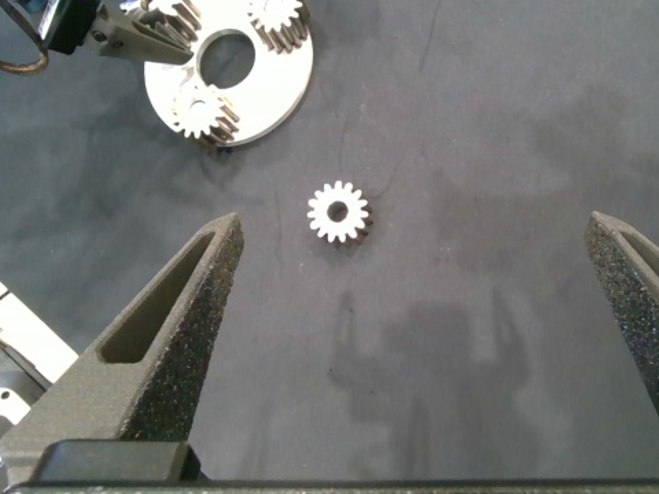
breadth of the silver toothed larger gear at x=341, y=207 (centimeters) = 4.0
